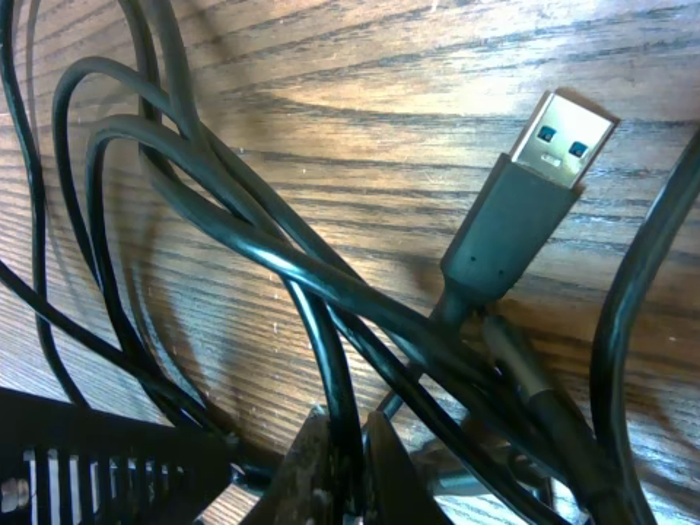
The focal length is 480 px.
**Tell me how long the connector seen at column 530, row 191 is, end to end. Give it in centimeters. A rough figure will do.**
It's 4 centimeters long.

**How far off is the connector seen at column 530, row 191 from whoever took this picture in centimeters? A rough figure will do.**
Close to 9 centimeters.

